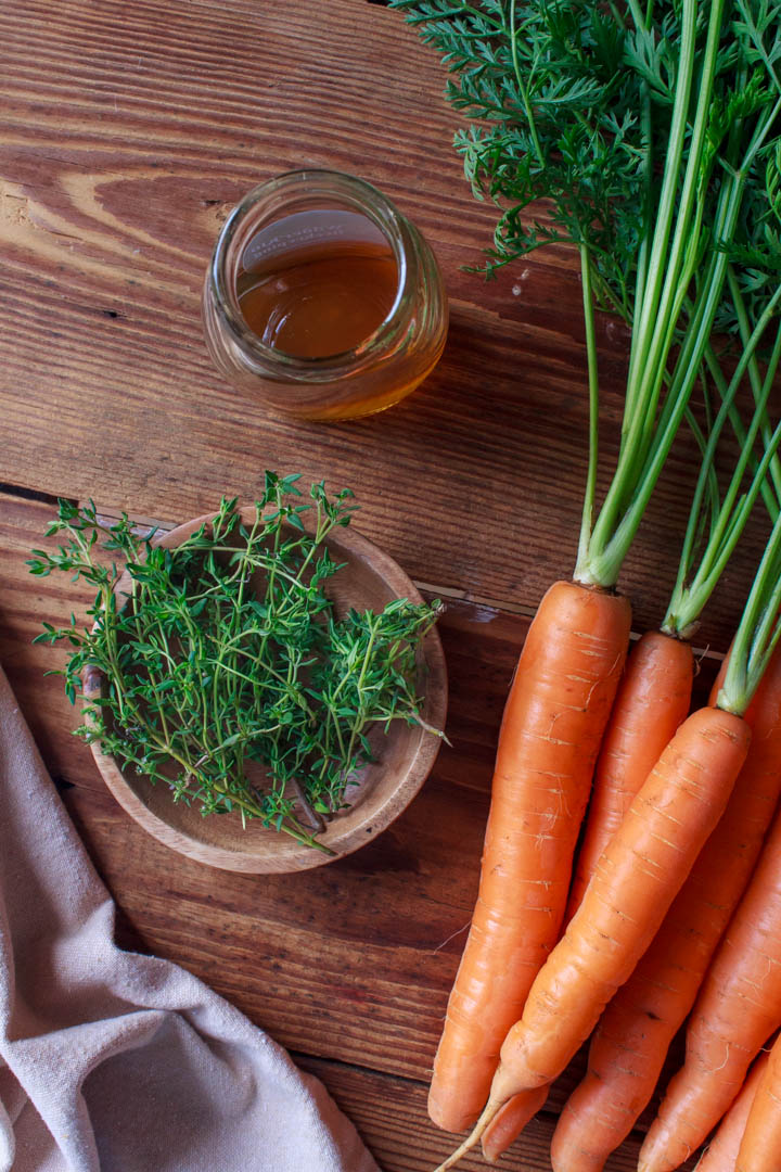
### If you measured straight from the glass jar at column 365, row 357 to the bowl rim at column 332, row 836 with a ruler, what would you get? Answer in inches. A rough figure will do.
approximately 6 inches

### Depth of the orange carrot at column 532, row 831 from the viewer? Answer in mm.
approximately 418 millimetres

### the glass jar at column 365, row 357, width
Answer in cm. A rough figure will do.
approximately 7 centimetres

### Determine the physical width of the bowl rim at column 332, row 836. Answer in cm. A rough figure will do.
approximately 12 centimetres

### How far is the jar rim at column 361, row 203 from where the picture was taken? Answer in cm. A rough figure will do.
approximately 39 centimetres

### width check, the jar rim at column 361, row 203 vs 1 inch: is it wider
yes

